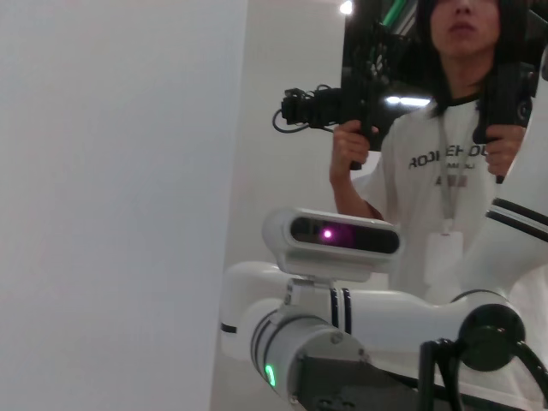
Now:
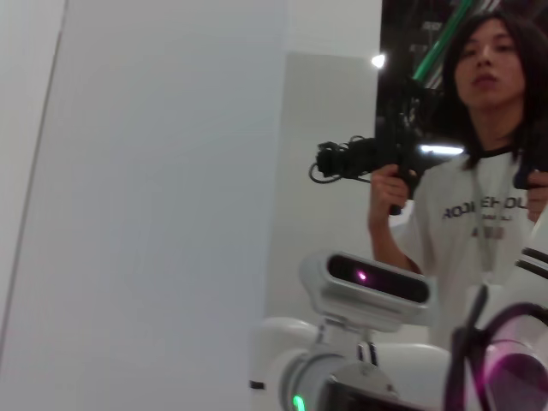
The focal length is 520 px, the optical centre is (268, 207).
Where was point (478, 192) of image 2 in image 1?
[443, 140]
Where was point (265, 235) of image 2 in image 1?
[229, 183]
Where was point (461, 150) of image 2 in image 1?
[429, 100]
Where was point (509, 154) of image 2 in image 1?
[475, 103]
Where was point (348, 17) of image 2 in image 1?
out of view
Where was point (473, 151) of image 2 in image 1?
[440, 100]
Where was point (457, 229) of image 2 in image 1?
[422, 178]
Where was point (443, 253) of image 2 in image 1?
[407, 201]
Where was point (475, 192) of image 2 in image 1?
[441, 140]
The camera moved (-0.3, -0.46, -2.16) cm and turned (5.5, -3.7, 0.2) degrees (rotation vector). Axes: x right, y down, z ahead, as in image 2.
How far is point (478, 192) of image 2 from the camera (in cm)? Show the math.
In image 1: (443, 140)
Lens distortion: small
With the camera's turn undone = (443, 140) rotated by (-5.5, 3.7, -0.2) degrees = (480, 189)
Parallax in y = 189 - 192 = -3 px, too small to triangulate
Depth ≈ 110.1 cm
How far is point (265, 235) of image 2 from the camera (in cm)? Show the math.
In image 1: (229, 183)
Lens distortion: small
With the camera's turn undone = (229, 183) rotated by (-5.5, 3.7, -0.2) degrees = (263, 233)
Parallax in x = 263 - 265 = -2 px, too small to triangulate
Depth ≈ 84.4 cm
